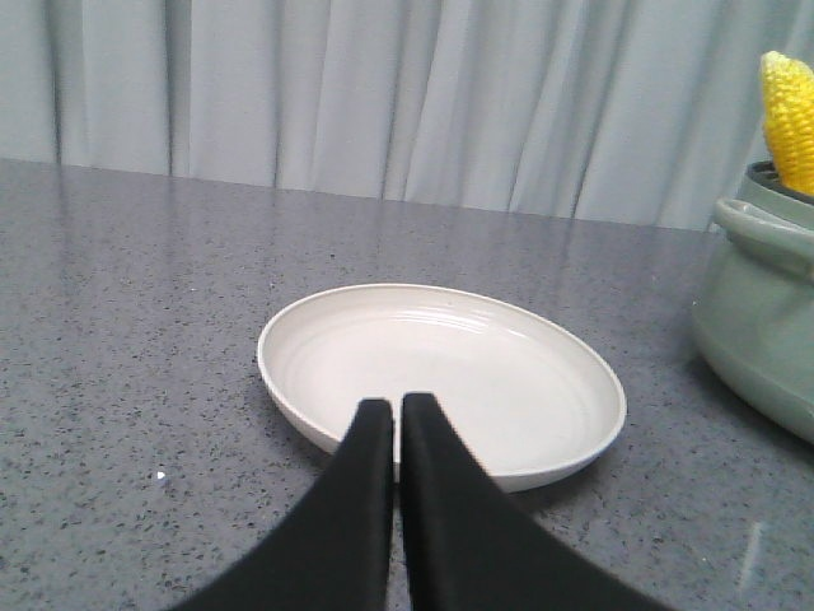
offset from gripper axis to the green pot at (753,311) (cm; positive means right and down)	[20.5, 7.7]
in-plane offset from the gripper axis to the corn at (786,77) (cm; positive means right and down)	[22.3, -4.6]
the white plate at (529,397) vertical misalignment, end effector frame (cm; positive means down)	12.3
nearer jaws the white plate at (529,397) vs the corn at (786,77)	white plate
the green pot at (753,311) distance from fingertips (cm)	31.3
